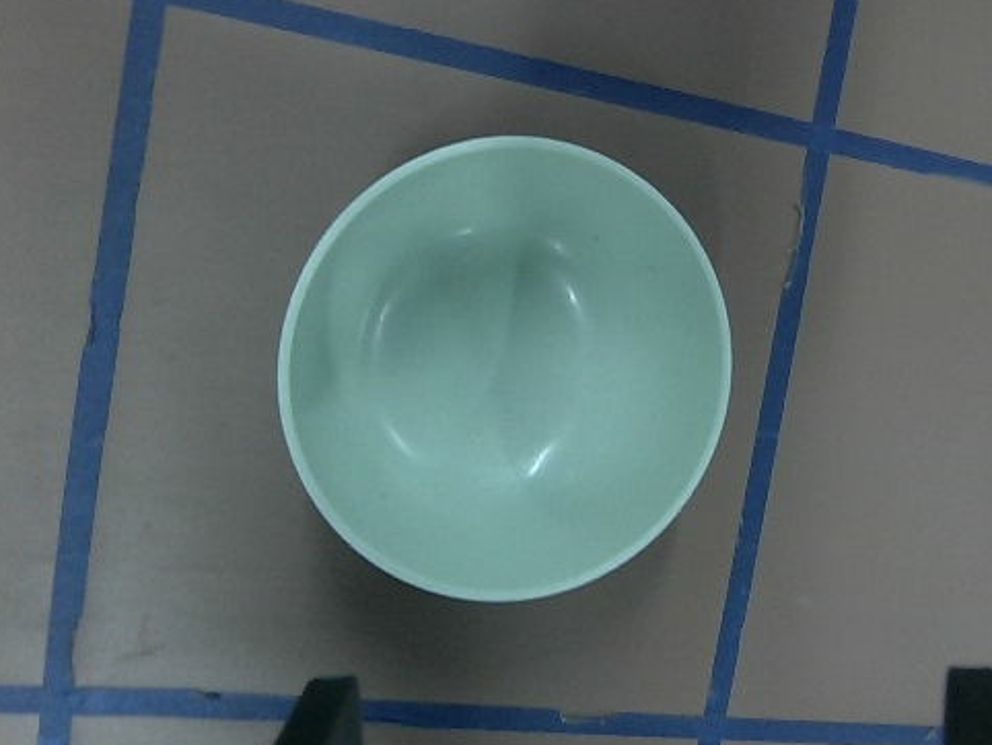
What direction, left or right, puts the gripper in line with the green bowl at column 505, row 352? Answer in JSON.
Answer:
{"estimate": "left"}
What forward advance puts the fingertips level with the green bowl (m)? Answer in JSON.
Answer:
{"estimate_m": 0.181}
